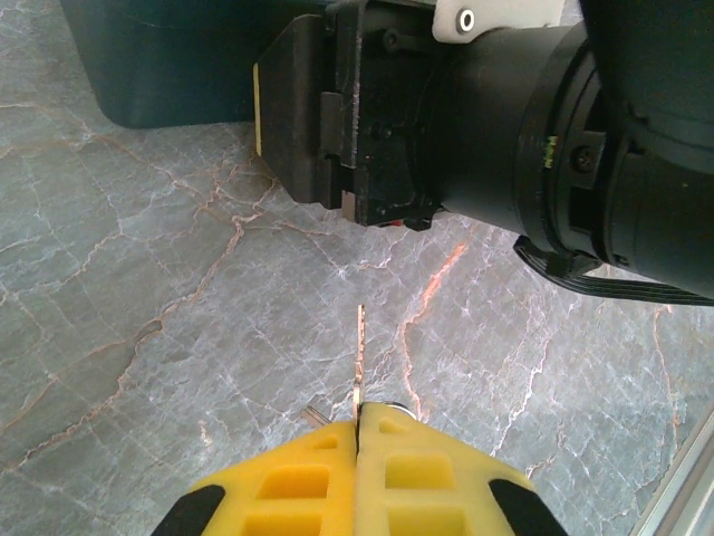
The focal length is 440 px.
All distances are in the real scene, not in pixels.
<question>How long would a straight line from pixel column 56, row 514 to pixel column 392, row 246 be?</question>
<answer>17.3cm</answer>
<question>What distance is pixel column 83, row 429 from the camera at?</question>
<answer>14.1cm</answer>
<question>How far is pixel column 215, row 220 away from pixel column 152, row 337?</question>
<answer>5.5cm</answer>
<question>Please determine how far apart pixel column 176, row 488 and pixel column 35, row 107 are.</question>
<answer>15.0cm</answer>
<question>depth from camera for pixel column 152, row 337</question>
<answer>16.0cm</answer>
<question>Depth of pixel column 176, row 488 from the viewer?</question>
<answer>14.9cm</answer>
